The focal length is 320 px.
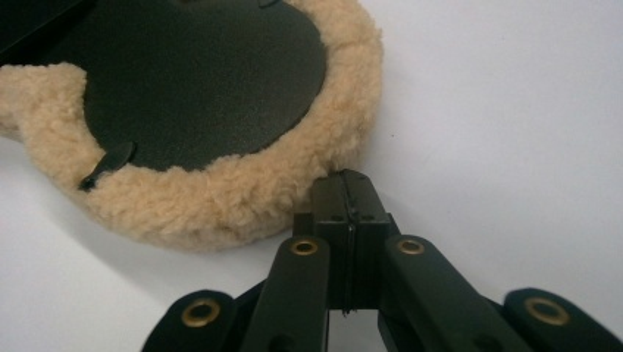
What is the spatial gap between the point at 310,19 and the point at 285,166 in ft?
0.22

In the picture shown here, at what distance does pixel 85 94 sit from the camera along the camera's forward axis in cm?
10.7

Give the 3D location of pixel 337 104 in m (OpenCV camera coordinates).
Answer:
(0.008, -0.021, 0.096)

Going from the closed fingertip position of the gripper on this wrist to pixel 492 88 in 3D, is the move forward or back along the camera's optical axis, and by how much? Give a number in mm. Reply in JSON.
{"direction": "forward", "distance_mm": 29}

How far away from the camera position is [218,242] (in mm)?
99

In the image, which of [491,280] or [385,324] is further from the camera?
[491,280]

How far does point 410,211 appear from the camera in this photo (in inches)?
4.58

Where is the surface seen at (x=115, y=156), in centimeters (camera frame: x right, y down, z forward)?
(-5.7, -0.6, 9.3)

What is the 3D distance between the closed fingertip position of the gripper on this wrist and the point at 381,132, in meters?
0.04

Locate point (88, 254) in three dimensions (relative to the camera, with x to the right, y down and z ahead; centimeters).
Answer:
(-8.1, 2.9, 11.6)

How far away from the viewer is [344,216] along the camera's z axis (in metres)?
0.07

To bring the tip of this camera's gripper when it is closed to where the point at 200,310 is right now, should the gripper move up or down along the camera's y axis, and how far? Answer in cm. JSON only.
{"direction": "down", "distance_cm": 1.7}

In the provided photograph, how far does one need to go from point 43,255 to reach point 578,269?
0.613ft

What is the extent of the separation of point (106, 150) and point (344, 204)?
0.239 ft

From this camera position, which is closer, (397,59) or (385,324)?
(385,324)

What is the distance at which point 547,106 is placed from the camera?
136 mm

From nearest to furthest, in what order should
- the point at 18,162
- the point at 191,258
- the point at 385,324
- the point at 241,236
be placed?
the point at 385,324 → the point at 241,236 → the point at 191,258 → the point at 18,162

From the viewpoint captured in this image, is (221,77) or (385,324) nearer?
(385,324)

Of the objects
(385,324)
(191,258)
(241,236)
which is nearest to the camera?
(385,324)

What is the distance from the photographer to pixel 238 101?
0.10 metres

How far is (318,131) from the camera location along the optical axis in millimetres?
94

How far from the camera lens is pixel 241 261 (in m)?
0.10

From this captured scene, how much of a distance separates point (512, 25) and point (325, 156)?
137mm

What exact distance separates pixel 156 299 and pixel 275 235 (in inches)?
1.92

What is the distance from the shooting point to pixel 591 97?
13.7 cm

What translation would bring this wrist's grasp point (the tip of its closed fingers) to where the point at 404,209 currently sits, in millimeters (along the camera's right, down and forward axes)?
(26, 6, 5)

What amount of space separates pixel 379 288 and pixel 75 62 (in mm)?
129
